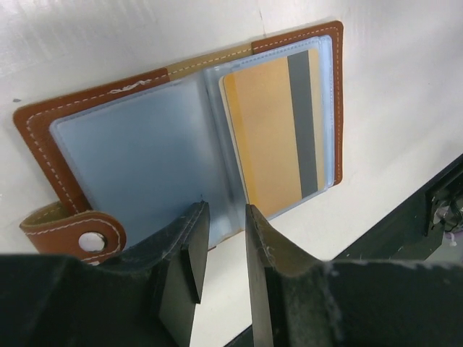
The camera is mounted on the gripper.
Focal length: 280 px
Q1. If a hand at the photo's centre retreats from the tan strip @ (314,58), does it go right or left?
Options: right | left
A1. left

Q2. Of the two upright gridlines in a rule-of-thirds overlay, which one, right or left, is more distant from the card holder @ (134,148)?
Options: right | left
A2. right

Q3. Where would the tan strip @ (314,58) land, top or bottom, once the image is given a quarter-turn counterclockwise?
Options: bottom | top
A3. top

